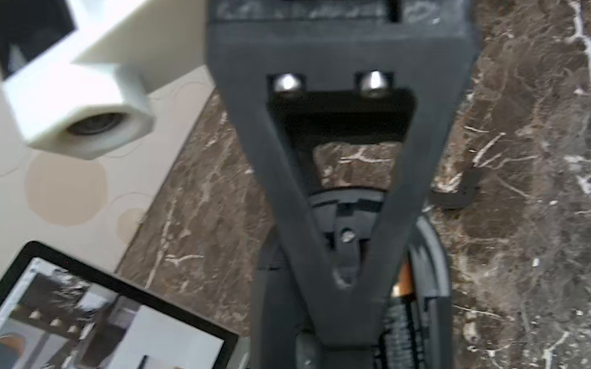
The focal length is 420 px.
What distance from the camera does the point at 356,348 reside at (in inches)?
4.32

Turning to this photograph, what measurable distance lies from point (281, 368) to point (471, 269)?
28.7cm

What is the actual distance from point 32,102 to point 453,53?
0.117 m

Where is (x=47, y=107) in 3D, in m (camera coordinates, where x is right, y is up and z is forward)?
(-0.068, 0.020, 0.134)

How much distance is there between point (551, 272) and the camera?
0.313 meters

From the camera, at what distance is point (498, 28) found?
0.488 metres

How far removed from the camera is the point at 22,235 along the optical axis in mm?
612

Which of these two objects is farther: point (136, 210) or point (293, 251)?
point (136, 210)

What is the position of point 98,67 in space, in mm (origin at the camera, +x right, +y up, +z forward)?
(-56, 32, 138)

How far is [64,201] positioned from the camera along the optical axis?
0.648 meters

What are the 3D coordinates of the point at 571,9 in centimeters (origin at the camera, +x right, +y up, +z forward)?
(31.4, 18.7, 44.0)

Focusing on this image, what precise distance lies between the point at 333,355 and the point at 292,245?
0.100ft

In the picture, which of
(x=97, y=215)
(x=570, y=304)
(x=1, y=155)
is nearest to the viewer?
(x=570, y=304)

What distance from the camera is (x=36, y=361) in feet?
1.153

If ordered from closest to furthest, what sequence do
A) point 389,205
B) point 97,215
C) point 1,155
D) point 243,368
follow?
point 389,205 → point 243,368 → point 1,155 → point 97,215

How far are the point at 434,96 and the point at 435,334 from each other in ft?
0.188

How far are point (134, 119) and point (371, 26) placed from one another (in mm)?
93

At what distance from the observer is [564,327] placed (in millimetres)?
287

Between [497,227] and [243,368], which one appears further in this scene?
[243,368]

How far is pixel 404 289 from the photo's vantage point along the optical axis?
0.358 ft

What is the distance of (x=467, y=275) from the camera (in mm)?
351

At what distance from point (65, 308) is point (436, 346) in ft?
1.115

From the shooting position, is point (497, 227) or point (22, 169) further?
point (22, 169)
